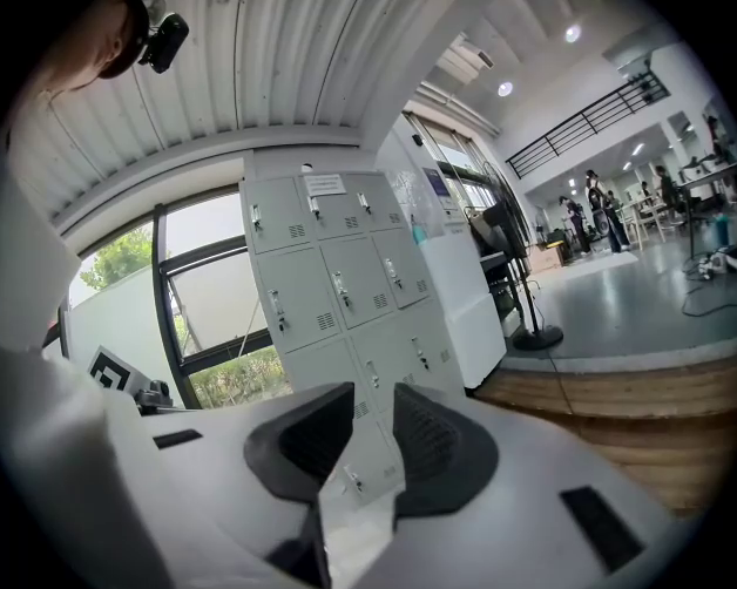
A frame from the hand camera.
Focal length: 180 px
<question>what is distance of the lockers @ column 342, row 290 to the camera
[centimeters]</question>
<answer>Approximately 82.4 cm</answer>
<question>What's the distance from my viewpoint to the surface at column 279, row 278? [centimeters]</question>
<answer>Approximately 72.5 cm</answer>
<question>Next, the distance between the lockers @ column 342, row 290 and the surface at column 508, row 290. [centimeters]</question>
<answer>Approximately 185.6 cm</answer>
